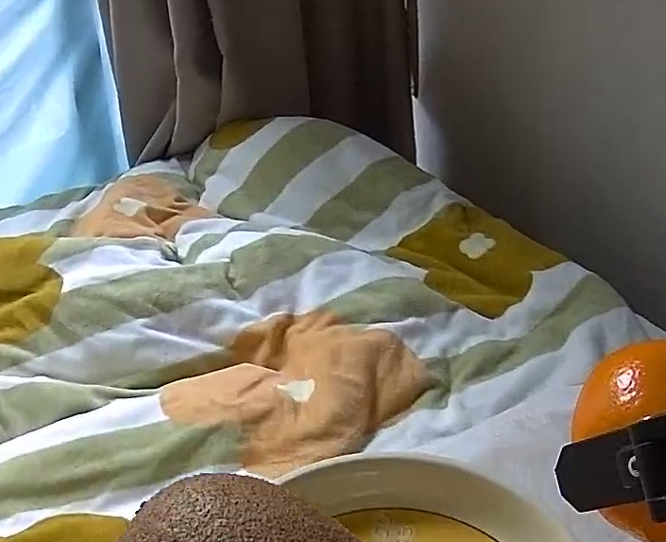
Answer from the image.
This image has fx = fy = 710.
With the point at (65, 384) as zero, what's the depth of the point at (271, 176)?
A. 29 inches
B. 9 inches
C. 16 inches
C
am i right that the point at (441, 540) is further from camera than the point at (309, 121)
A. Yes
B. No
B
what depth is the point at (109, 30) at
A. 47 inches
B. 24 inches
A
